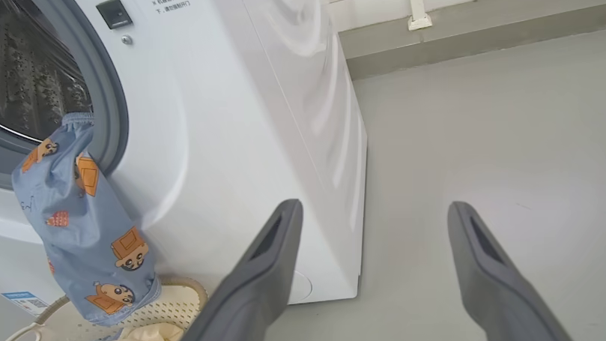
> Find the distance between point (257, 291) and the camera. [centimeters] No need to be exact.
roughly 8 cm
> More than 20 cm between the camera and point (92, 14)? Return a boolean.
true
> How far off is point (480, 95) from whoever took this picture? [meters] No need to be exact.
roughly 0.83 m
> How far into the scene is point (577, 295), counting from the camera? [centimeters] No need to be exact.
roughly 43 cm
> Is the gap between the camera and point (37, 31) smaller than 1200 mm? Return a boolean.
true
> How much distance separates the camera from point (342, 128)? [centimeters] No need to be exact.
roughly 61 cm
